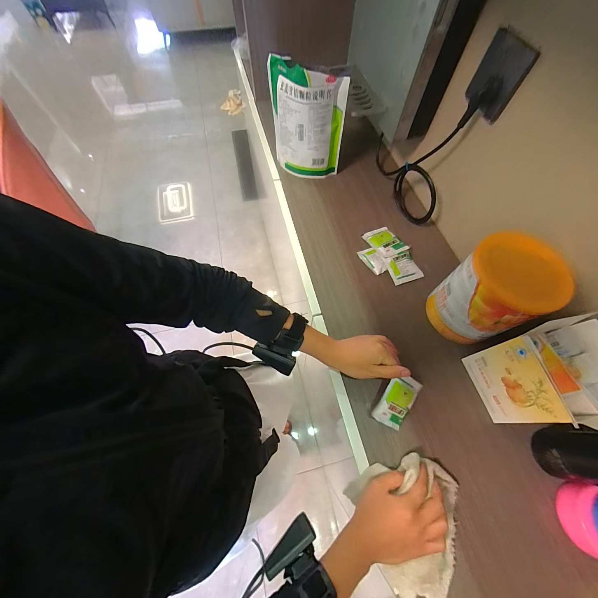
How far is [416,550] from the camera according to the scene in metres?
0.309

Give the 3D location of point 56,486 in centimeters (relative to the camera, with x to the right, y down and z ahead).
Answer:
(-12.9, 9.9, 13.3)

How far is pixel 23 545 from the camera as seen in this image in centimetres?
11.8

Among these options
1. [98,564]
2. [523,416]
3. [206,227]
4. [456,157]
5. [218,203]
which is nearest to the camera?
[98,564]

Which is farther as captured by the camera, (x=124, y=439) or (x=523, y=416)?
(x=523, y=416)

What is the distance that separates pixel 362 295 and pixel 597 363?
316 millimetres

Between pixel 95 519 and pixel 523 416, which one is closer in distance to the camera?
pixel 95 519

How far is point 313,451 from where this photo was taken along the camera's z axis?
3.778 feet

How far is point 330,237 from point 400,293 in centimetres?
19.1

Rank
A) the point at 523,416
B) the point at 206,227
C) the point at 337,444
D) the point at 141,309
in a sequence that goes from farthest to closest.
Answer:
the point at 206,227
the point at 337,444
the point at 523,416
the point at 141,309

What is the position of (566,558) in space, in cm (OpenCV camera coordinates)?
(37.5, 36.4, 35.2)

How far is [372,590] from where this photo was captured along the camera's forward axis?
95.9cm

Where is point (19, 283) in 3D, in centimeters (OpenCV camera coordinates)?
(-17.1, -1.0, 15.4)

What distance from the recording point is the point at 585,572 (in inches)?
13.44

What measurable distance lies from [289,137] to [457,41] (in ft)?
1.119

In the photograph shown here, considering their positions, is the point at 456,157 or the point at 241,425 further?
the point at 456,157

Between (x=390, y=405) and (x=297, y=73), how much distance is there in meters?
0.610

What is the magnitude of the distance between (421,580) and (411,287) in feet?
1.415

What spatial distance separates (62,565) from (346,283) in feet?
1.556

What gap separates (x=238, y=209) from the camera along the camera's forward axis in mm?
1801

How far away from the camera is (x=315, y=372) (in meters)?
1.190

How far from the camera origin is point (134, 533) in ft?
0.507

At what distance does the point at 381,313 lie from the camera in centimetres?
49.2
